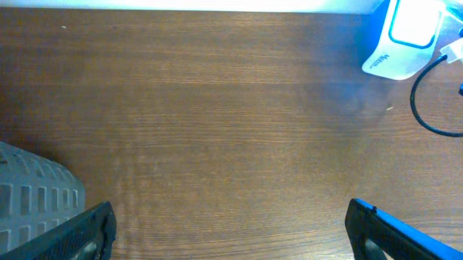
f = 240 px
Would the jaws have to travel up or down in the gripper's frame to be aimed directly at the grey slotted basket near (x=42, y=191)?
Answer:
Shift down.
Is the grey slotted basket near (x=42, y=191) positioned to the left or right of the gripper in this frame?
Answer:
Left, that's it.
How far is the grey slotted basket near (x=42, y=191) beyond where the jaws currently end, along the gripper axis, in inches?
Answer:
Estimated 4.3 inches.
